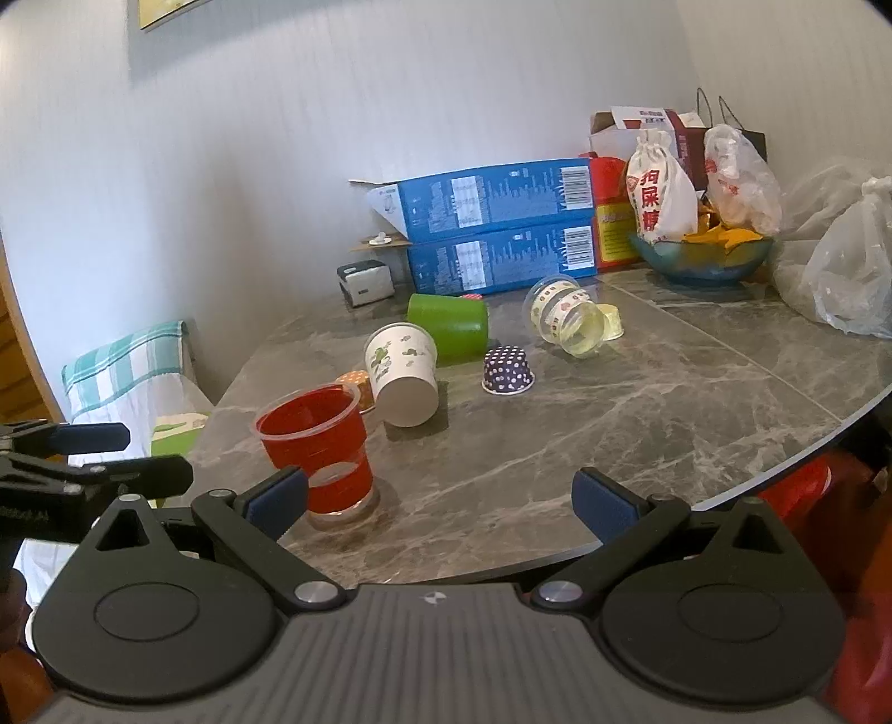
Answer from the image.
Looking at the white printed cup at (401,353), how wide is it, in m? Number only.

0.055

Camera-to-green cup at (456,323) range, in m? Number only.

0.442

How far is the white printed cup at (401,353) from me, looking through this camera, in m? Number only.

0.352

